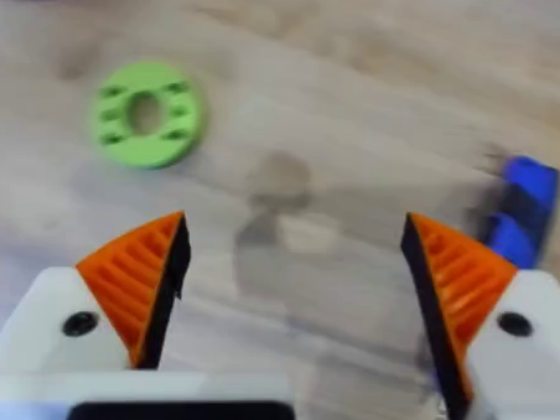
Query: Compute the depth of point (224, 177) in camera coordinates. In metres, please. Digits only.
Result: 0.395
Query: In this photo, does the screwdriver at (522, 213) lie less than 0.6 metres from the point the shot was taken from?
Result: Yes
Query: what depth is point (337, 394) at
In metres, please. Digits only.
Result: 0.397
